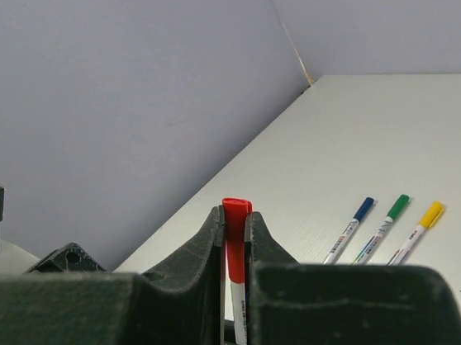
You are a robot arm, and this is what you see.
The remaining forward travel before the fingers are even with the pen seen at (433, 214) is 14.1 cm.
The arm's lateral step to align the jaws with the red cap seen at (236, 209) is 0.4 cm to the left.
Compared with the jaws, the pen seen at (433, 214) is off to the right.
